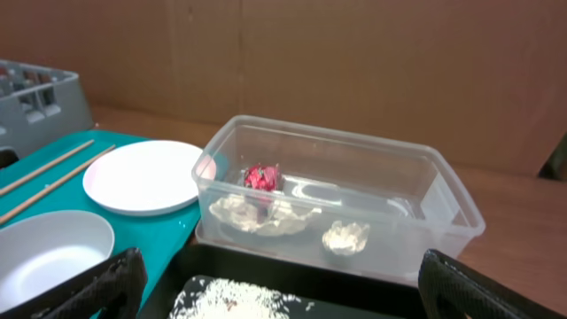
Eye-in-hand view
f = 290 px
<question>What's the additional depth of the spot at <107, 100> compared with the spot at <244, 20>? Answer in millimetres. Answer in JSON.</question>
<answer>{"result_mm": 137}</answer>
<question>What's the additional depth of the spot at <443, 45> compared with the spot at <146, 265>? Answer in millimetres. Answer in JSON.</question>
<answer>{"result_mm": 190}</answer>
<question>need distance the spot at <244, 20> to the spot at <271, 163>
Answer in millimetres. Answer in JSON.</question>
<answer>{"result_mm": 281}</answer>
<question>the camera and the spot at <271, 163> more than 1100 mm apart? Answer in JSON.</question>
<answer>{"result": false}</answer>
